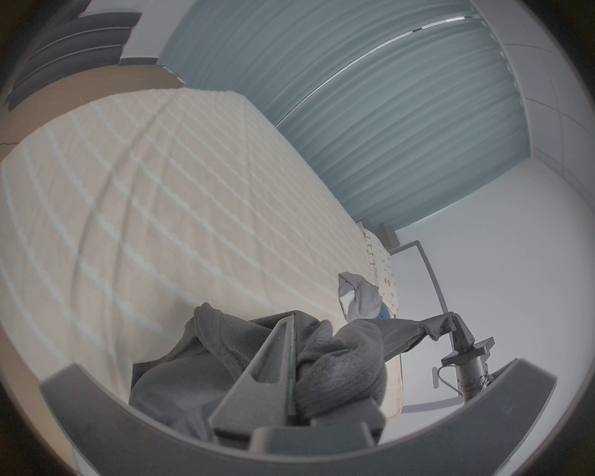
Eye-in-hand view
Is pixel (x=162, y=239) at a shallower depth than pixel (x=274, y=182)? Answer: Yep.
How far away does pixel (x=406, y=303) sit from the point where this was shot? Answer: Roughly 114.4 centimeters.
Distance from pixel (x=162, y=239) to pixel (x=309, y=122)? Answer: Roughly 138.4 centimeters.
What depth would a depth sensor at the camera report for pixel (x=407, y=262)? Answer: Roughly 137.8 centimeters.
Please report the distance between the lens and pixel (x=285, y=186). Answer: Roughly 70.9 centimeters.
